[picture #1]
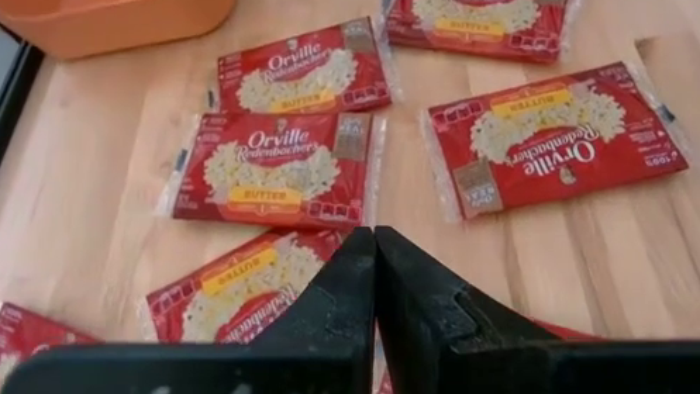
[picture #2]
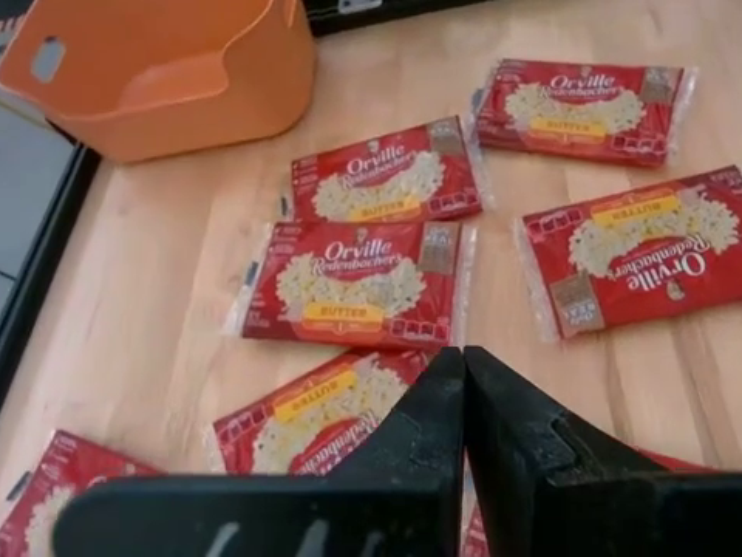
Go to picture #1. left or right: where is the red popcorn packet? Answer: right
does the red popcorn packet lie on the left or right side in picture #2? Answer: right
